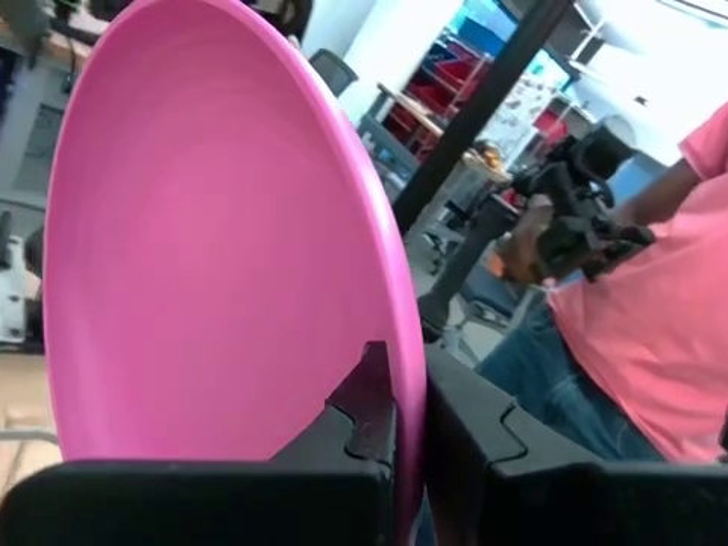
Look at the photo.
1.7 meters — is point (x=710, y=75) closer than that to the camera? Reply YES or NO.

NO.

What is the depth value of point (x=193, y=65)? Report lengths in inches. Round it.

6 inches.

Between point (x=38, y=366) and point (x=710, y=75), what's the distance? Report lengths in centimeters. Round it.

515 centimeters.

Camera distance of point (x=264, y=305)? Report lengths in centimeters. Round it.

14 centimeters.

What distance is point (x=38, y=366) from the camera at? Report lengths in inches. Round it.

21 inches.

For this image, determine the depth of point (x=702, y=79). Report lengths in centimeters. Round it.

417 centimeters.

